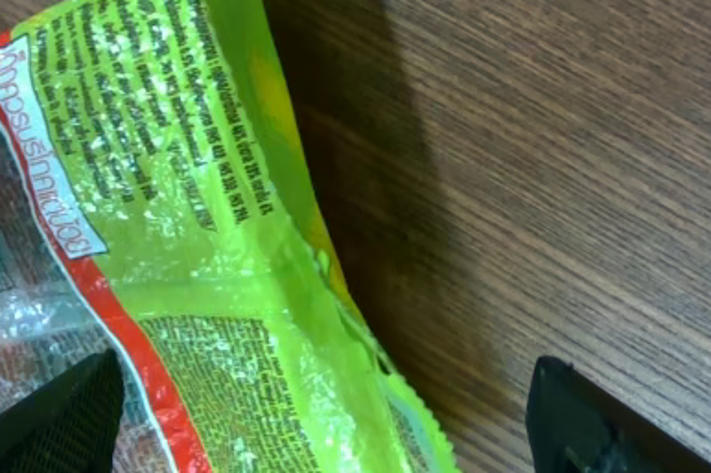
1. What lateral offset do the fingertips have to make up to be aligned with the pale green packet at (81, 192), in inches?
Best guess: 2.0 in to the left.
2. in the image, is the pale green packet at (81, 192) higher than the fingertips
Yes.
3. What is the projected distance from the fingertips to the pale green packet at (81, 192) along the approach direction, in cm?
4.1 cm ahead.
